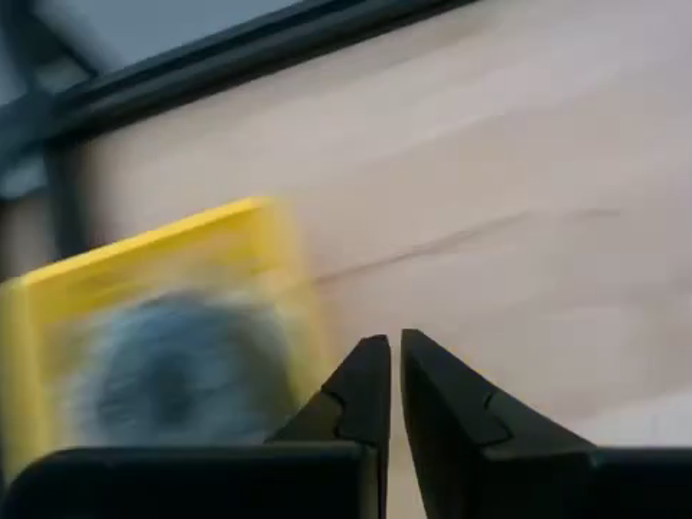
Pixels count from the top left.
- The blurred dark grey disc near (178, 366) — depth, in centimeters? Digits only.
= 16.6
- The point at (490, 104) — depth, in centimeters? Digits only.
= 22.7
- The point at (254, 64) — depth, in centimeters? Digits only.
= 24.1
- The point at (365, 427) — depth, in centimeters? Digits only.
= 6.3
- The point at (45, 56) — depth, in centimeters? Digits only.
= 23.2
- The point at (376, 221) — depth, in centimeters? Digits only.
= 22.3
